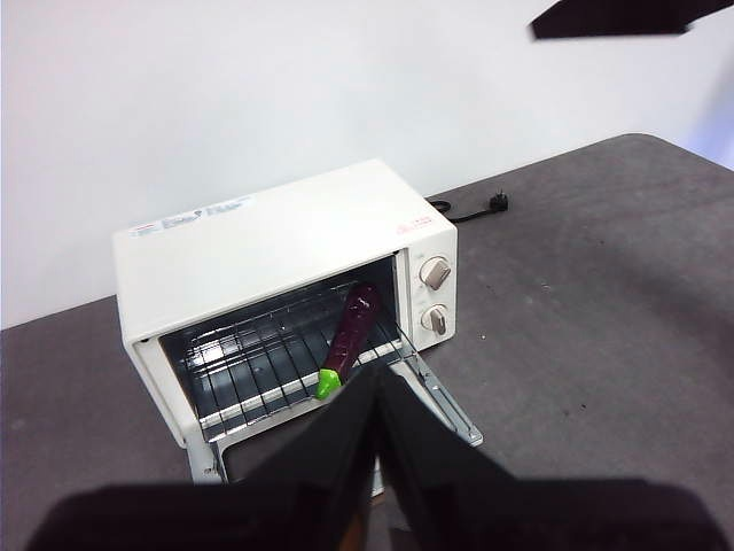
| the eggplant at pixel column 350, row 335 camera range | 597 millimeters |
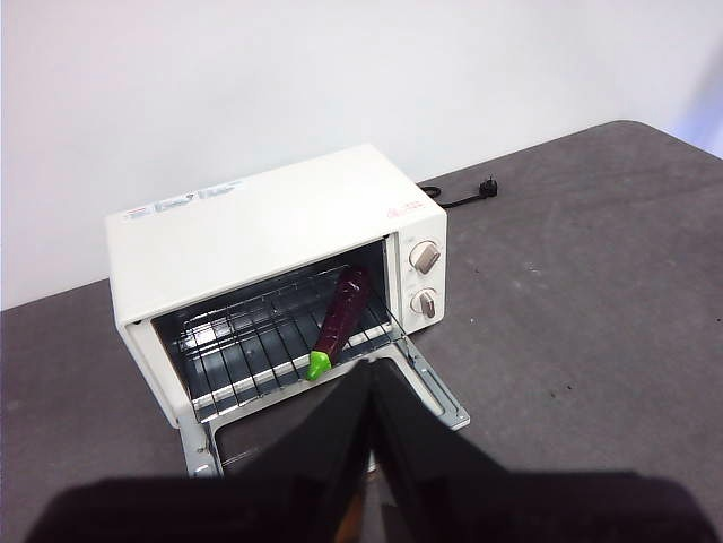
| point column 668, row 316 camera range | 703 millimeters |
